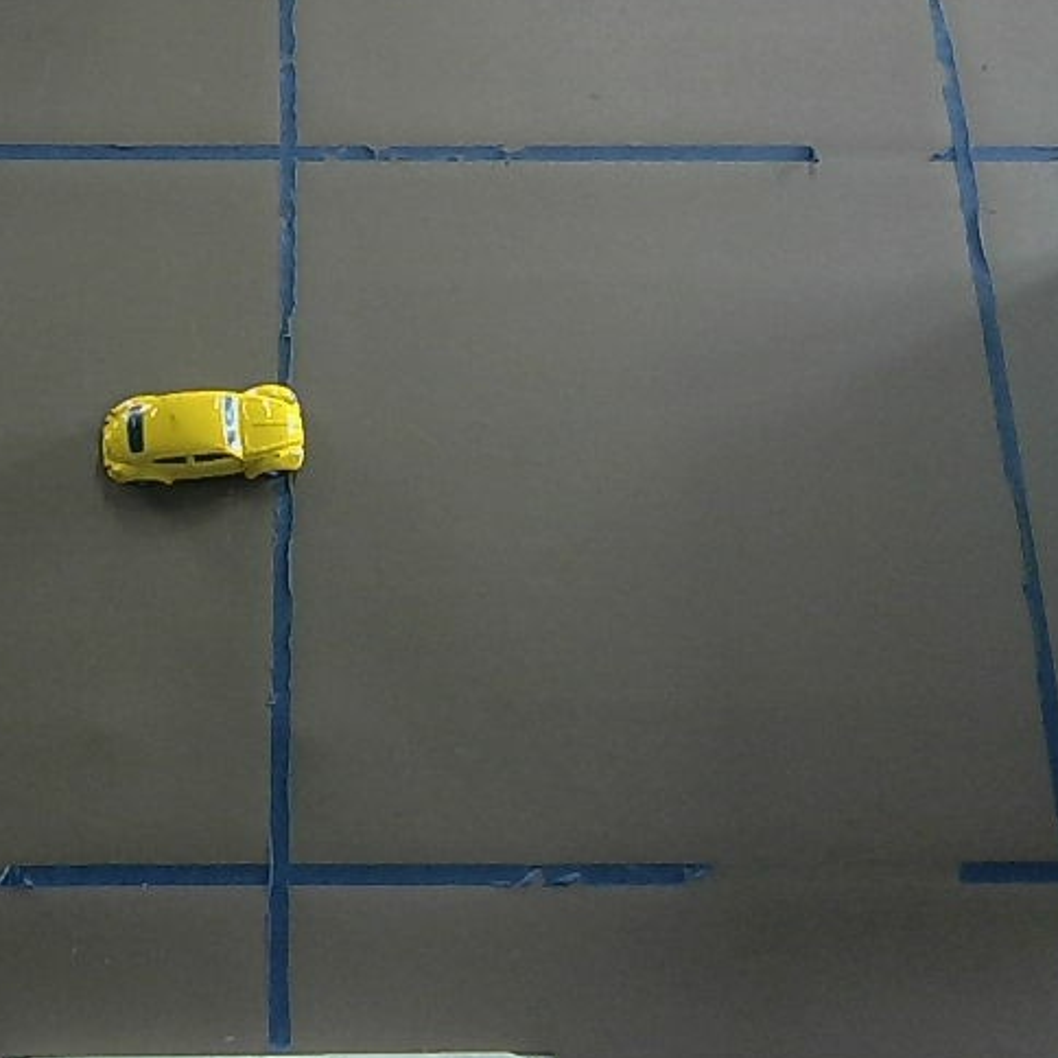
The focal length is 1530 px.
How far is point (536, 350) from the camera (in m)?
0.858
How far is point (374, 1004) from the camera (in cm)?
73.7
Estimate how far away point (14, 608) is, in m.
0.802
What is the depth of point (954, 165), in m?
0.899
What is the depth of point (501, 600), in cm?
80.3
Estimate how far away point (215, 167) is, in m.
0.893
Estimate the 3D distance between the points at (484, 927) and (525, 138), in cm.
43.6
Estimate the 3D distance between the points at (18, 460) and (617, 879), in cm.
37.7
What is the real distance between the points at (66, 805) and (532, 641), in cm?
25.1
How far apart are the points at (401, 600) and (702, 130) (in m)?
0.334
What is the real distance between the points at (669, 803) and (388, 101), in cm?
42.2
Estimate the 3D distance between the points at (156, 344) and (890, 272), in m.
0.421
